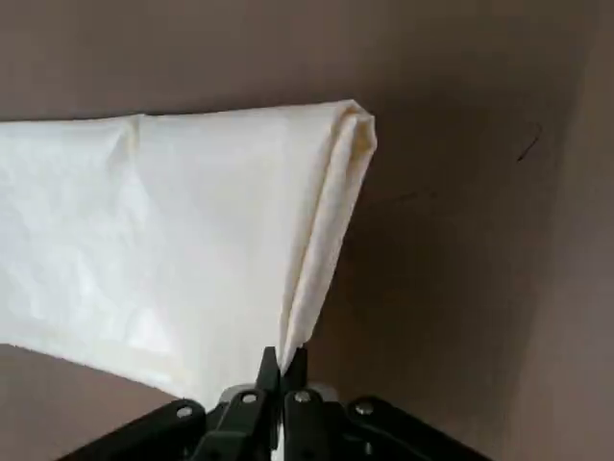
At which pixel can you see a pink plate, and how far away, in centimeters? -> pink plate not found
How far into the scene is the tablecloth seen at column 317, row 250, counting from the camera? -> ~15.5 cm
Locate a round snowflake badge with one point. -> not in this picture
